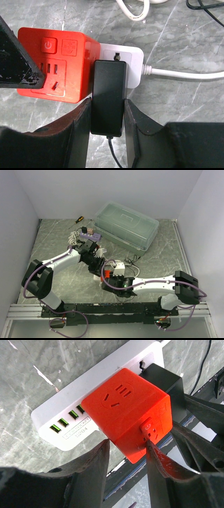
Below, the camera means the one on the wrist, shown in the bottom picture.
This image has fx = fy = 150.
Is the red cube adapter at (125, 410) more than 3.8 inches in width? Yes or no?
No.

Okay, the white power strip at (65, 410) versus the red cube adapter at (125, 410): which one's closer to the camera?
The red cube adapter.

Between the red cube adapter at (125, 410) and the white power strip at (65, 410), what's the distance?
Around 6.2 centimeters.

